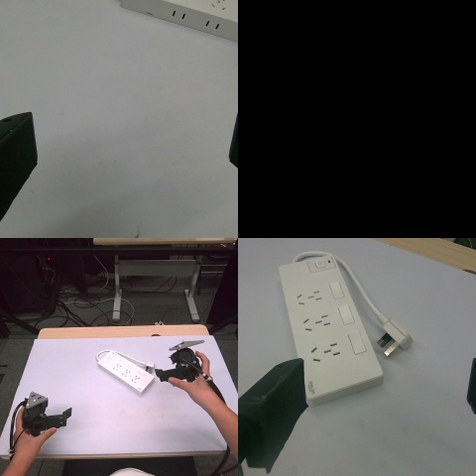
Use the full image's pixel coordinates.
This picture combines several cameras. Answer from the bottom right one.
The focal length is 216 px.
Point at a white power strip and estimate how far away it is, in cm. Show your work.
Location: (327, 327)
Edge pixels: (293, 333), (358, 314)
Size in the image = sqrt((358 - 293)^2 + (333 - 314)^2) = 68 px
Actual size: about 8.4 cm
Distance from the camera = focal length * actual size / size in the image = 216 * 8.4 / 68 = 26.7 cm
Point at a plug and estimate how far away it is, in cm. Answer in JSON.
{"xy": [393, 337], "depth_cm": 25.1}
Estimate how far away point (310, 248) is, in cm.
37.4
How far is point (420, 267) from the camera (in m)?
0.351
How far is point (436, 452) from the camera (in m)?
0.220
